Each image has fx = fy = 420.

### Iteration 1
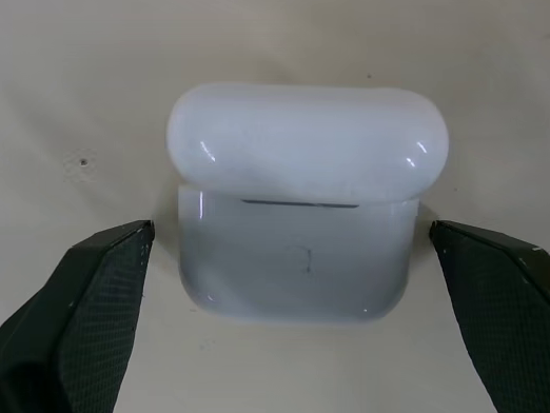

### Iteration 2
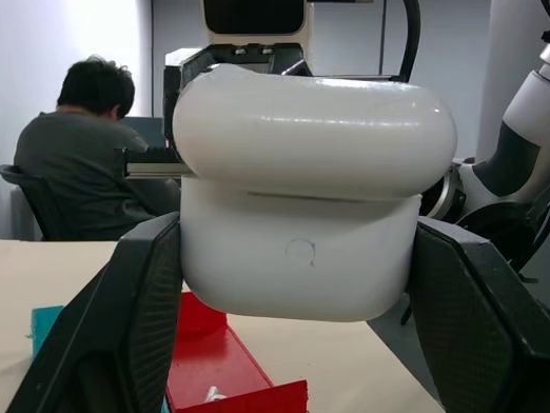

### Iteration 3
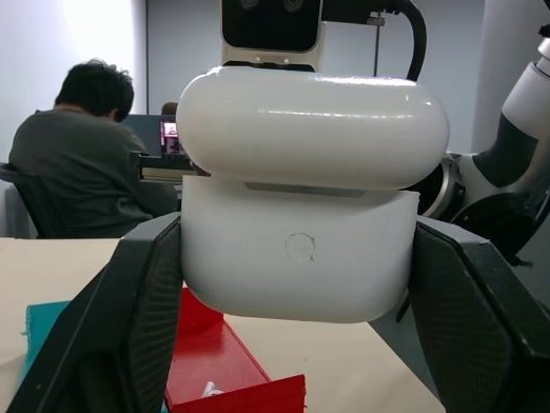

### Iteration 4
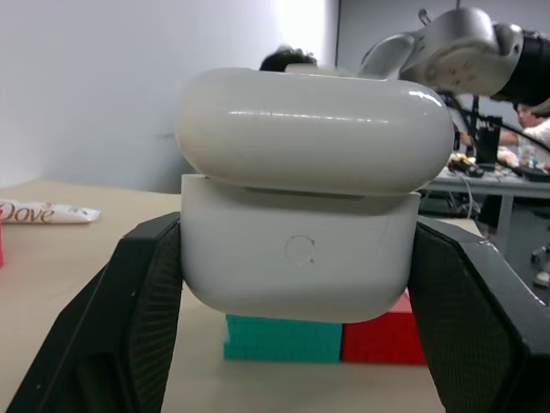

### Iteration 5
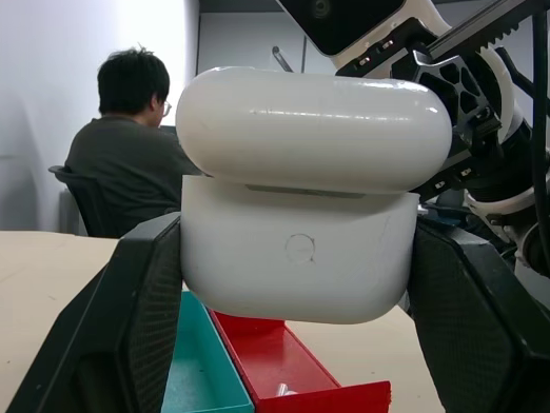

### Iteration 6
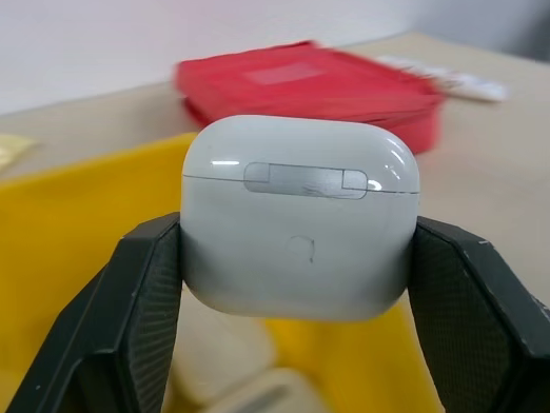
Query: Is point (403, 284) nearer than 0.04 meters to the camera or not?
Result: no
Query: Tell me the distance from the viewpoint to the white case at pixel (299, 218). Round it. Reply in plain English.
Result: From where the picture was taken, the white case at pixel (299, 218) is about 0.09 meters away.
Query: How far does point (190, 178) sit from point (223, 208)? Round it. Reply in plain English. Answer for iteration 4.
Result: The straight-line distance between point (223, 208) and point (190, 178) is 0.01 meters.
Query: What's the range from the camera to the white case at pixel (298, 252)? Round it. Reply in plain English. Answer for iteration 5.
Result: The white case at pixel (298, 252) is at a depth of 0.09 meters.
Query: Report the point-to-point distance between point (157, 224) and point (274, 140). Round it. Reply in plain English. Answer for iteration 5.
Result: Taking depth into account, point (157, 224) and point (274, 140) are 0.03 meters apart.
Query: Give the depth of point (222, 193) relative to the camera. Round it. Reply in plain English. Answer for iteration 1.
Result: Point (222, 193) sits 0.08 meters from the camera.
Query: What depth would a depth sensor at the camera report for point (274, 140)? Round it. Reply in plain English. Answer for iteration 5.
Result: Measured from the camera, point (274, 140) is 0.07 meters away.
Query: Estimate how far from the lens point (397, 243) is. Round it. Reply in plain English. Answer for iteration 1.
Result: The camera is separated from point (397, 243) by 0.09 meters.
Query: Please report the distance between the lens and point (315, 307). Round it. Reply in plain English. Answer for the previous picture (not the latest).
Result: The z-distance from the camera to point (315, 307) is 0.09 meters.
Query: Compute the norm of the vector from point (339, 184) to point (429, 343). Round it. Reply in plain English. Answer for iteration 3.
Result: A string stretched from point (339, 184) to point (429, 343) would measure 0.04 meters.
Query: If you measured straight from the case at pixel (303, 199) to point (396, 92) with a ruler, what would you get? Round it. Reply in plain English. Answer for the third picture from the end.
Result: Between the case at pixel (303, 199) and point (396, 92), the distance is 0.03 meters.
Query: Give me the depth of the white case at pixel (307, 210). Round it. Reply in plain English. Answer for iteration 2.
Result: The distance from the camera to the white case at pixel (307, 210) comes out to 0.08 meters.
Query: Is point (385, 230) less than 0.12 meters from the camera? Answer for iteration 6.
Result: yes
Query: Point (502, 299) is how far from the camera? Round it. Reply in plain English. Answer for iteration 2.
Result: Point (502, 299) has a depth from the camera of 0.06 meters.
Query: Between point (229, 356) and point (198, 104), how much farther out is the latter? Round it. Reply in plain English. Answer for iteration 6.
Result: The difference in camera distance, point (198, 104) minus point (229, 356), is 0.23 meters.
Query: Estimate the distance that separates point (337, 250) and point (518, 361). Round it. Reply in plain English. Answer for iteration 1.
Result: Taking depth into account, point (337, 250) and point (518, 361) are 0.04 meters apart.
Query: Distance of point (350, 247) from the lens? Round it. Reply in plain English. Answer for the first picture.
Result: Point (350, 247) is at a depth of 0.08 meters.
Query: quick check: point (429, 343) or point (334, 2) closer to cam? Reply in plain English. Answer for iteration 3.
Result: Weighing point (429, 343) against point (334, 2) for camera distance, the nearer is point (429, 343).
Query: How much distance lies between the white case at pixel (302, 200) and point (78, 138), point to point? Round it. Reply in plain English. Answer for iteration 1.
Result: Taking depth into account, the white case at pixel (302, 200) and point (78, 138) are 0.07 meters apart.
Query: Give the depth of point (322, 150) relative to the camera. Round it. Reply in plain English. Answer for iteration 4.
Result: The range from the camera to point (322, 150) is 0.08 meters.
